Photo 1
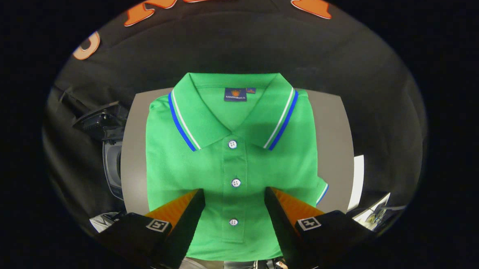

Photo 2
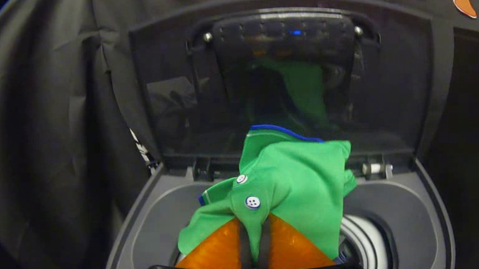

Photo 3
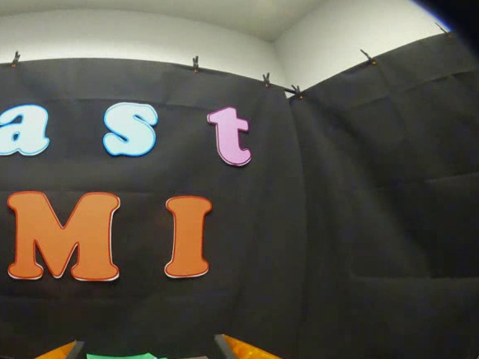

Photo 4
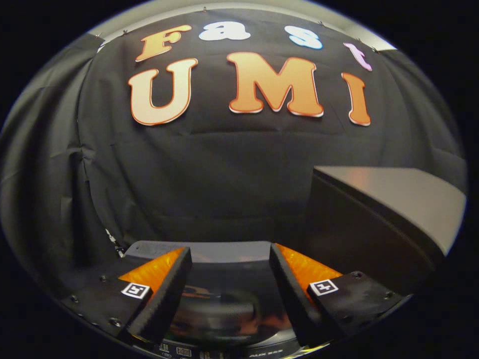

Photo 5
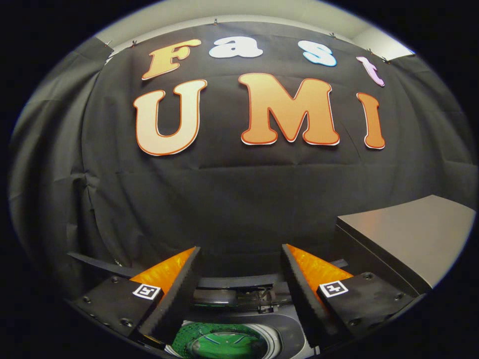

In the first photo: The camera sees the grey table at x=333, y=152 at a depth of 20 cm.
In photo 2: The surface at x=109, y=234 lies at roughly 57 cm from the camera.
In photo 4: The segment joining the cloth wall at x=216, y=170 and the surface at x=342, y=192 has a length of 48 cm.
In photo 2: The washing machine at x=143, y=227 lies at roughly 19 cm from the camera.
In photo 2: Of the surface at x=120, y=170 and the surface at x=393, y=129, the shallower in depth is the surface at x=393, y=129.
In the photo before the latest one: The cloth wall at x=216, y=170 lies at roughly 61 cm from the camera.
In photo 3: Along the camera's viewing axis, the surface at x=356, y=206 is 116 cm out.
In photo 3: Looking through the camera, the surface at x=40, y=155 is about 79 cm away.
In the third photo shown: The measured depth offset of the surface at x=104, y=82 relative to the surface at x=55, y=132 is 22 cm.
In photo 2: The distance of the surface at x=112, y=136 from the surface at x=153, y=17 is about 50 cm.
